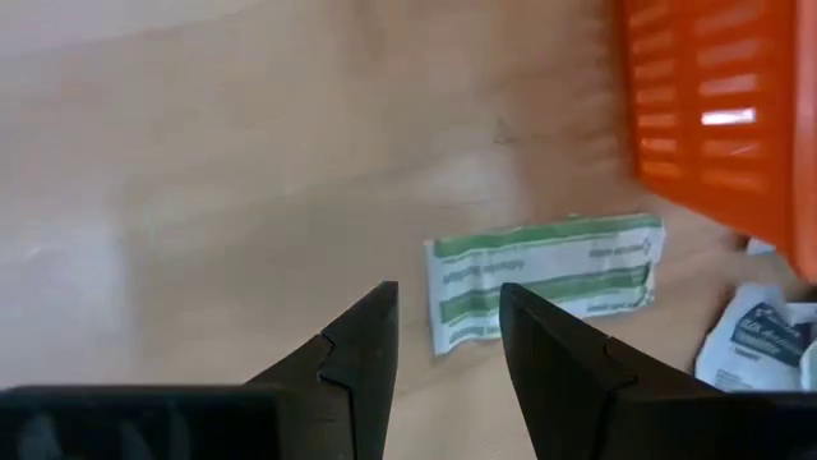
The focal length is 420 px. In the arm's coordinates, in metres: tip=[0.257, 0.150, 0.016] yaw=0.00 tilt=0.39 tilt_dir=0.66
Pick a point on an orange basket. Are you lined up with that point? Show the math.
Orange basket: pixel (721, 55)
Going straight down, the gripper lands at: (429, 291)
Error right in the image: about 0.051 m
Error up in the image: about 0.059 m
Image right, in the arm's axes = (cos(yaw), sin(yaw)) = (cos(0.00), sin(0.00)) = (1.000, 0.000)
Image up, in the arm's axes = (-sin(yaw), cos(yaw)) = (0.000, 1.000)
Move = error right * image right + error up * image up = 0.051 * (1.000, 0.000) + 0.059 * (0.000, 1.000) = (0.051, 0.059) m
Goal = tip + move = (0.257, 0.150) + (0.051, 0.059) = (0.308, 0.209) m
Length of the move = sqrt(0.051^2 + 0.059^2) = 0.078 m
Lined up (within 0.02 m)? 0.078 >= 0.02, so no
